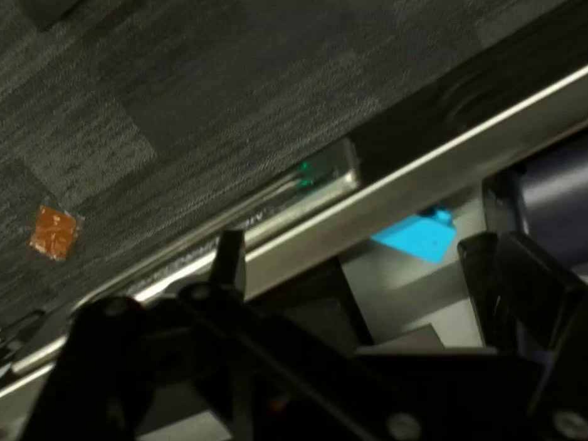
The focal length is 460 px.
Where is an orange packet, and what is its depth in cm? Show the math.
Pixel: (54, 231)
Edge pixels: (35, 227), (74, 240)
Size in the image = √((74 − 35)² + (240 − 227)²) = 41 px
Actual size ≈ 11.6 cm
Depth = focal length × actual size / size in the image = 460 × 11.6 / 41 = 130.1 cm
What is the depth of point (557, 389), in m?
0.074
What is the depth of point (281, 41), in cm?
105.7
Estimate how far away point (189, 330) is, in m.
0.108
